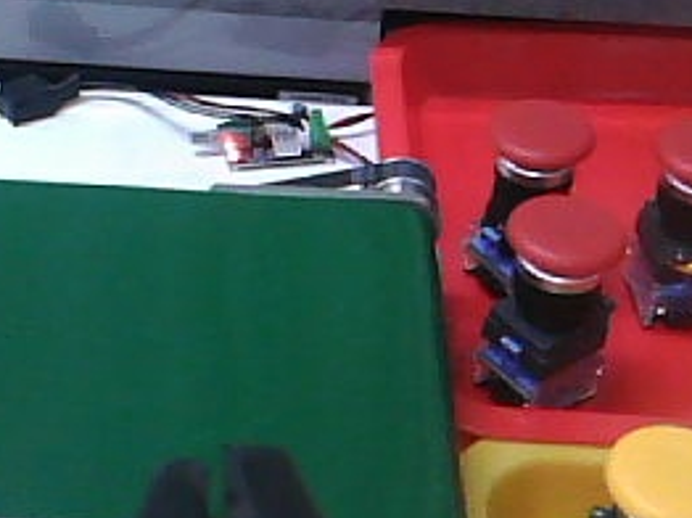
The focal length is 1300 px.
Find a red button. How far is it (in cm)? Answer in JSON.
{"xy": [542, 133], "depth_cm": 46.4}
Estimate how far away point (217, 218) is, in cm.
44.0
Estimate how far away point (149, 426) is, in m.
0.365
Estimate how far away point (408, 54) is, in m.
0.599
